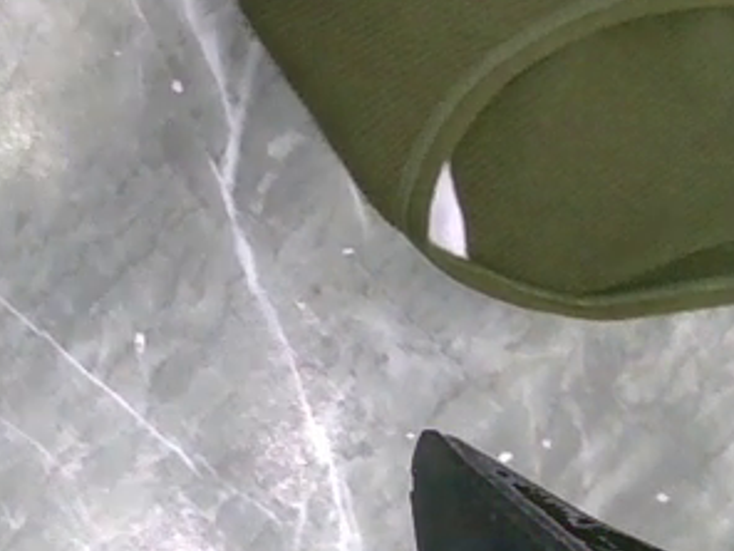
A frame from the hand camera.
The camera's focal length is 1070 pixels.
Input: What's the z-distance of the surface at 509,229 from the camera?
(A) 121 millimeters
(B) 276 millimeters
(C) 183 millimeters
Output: B
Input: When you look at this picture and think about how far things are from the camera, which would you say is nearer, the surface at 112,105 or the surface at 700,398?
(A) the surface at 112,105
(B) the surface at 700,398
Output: A
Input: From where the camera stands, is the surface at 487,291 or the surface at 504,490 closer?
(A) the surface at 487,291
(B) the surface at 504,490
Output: B
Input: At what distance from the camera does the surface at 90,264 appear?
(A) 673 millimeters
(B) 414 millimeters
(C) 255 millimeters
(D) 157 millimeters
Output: C
